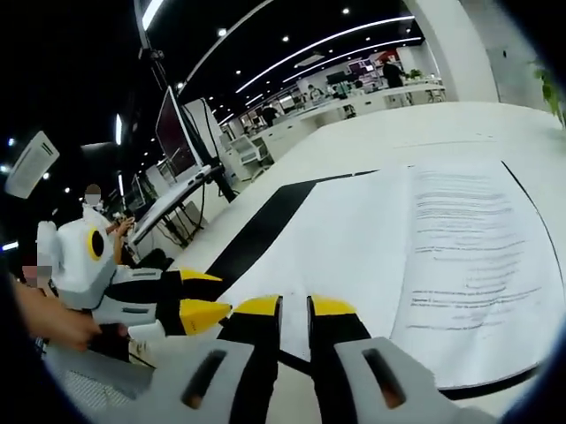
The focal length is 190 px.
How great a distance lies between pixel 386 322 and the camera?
10.7 cm

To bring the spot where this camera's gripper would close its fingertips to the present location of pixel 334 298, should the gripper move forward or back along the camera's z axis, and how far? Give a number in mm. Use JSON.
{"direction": "forward", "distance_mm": 25}

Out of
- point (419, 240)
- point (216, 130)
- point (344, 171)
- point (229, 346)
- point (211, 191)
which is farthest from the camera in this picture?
point (216, 130)

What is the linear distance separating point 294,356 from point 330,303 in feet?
0.24

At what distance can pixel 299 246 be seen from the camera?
0.776 ft

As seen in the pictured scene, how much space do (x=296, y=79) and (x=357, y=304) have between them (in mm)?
6678

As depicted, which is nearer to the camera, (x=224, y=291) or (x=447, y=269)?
(x=447, y=269)

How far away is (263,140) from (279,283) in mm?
2884

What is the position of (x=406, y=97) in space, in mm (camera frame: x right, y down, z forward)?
(2695, -2779, 3055)

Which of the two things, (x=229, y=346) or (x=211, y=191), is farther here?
(x=211, y=191)

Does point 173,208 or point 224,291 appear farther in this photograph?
point 173,208

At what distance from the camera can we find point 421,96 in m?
2.88

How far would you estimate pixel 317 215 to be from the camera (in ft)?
0.90

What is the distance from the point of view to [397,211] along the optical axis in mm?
193

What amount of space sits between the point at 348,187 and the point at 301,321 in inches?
8.87

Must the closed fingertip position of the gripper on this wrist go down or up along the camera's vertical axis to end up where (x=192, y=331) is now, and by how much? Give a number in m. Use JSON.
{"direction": "down", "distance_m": 0.035}

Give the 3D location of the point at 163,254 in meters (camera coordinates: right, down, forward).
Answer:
(-1.120, 0.334, 1.347)

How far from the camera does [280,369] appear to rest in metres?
0.12

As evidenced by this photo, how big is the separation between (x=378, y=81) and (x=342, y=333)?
5.02 meters

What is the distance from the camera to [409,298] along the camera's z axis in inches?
4.41

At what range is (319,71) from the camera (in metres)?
4.82

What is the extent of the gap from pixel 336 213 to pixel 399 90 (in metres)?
2.64

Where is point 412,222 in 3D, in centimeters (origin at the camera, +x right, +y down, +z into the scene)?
(13.0, 0.6, 16.9)

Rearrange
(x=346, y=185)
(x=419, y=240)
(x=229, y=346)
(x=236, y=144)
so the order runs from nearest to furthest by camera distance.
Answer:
(x=229, y=346) < (x=419, y=240) < (x=346, y=185) < (x=236, y=144)

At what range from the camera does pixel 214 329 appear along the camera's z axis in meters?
0.18

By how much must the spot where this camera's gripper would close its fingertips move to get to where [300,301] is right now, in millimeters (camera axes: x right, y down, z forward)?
(5, 19, 40)

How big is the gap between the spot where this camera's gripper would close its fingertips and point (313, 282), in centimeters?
5.5
